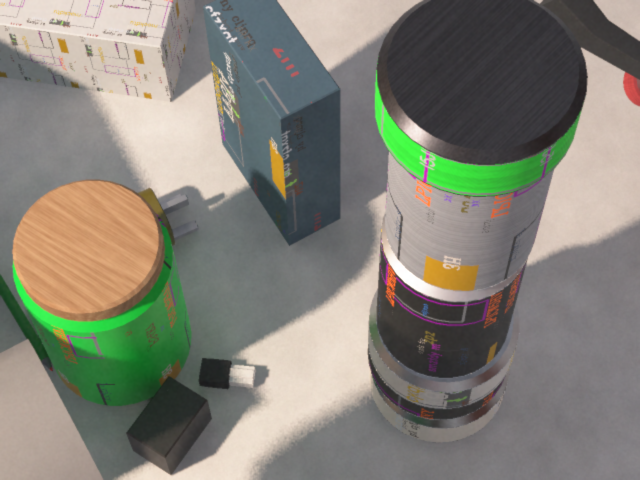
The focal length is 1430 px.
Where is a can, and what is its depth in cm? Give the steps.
Pixel: (479, 94)
Edges: (375, 98), (584, 98)
Span in the image = 584 - 375 = 209 px
True span ≈ 8.3 cm
Depth = focal length · true span / span in the image = 1430 · 8.3 / 209 = 56.8 cm
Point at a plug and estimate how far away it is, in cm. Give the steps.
Pixel: (225, 374)
Edges: (200, 372), (254, 377)
Span in the image = √((254 - 200)² + (377 - 372)²) = 54 px
True span ≈ 3.4 cm
Depth = focal length · true span / span in the image = 1430 · 3.4 / 54 = 90.0 cm
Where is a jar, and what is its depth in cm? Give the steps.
Pixel: (103, 291)
Edges: (35, 325), (174, 259)
Span in the image = √((174 - 35)² + (325 - 259)²) = 154 px
True span ≈ 8.6 cm
Depth = focal length · true span / span in the image = 1430 · 8.6 / 154 = 79.9 cm
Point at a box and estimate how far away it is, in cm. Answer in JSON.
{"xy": [276, 113], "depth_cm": 80.1}
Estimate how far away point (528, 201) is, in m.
0.62
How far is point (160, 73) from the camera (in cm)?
96.0
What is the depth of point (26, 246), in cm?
78.4
